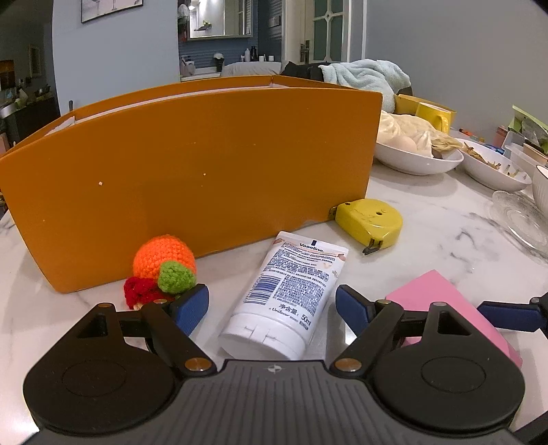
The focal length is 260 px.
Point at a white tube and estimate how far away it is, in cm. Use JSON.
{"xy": [273, 325], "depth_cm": 12.3}
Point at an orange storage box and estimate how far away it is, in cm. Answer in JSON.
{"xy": [223, 163], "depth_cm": 15.6}
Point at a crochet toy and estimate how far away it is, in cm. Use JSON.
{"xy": [164, 265], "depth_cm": 13.2}
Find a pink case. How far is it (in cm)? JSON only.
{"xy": [431, 288], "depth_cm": 14.0}
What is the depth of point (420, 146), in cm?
30.0
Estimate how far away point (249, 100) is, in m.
0.139
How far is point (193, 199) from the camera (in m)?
0.161
